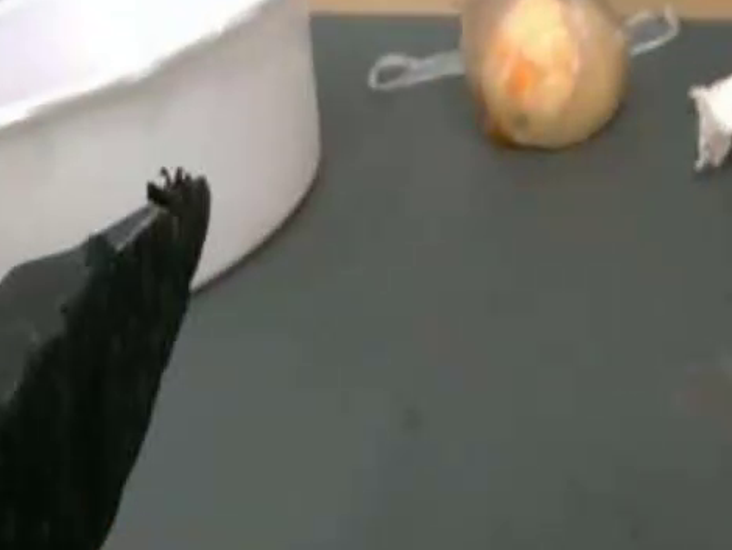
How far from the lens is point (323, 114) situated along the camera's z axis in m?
0.47

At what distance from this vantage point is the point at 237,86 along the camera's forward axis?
1.085 ft

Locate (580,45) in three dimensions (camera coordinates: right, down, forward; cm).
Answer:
(10.0, -7.9, 33.9)

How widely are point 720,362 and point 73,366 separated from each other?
0.657 ft

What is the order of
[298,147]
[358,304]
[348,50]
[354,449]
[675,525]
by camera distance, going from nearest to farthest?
[675,525] < [354,449] < [358,304] < [298,147] < [348,50]

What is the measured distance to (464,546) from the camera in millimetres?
211

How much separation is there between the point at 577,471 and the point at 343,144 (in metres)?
0.23

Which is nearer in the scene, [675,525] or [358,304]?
[675,525]

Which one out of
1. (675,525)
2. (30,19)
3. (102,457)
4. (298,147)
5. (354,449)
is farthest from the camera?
(30,19)

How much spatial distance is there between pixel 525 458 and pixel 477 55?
0.19 m

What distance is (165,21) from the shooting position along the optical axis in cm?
47.3

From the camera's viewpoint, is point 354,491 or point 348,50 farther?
point 348,50

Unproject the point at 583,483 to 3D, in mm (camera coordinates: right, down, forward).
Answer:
(62, 45, 213)

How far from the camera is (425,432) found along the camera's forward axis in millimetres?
244

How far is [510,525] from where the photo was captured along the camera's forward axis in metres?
0.21

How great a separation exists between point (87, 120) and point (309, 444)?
13.8cm

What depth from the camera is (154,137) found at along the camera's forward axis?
320 millimetres

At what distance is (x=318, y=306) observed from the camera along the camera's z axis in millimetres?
307

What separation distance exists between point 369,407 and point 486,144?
145 millimetres

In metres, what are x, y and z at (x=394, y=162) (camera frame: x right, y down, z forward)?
(0.016, -0.042, 0.379)

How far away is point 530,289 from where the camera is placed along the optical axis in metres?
0.28

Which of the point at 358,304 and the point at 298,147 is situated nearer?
the point at 358,304

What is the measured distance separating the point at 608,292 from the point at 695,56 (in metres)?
0.17
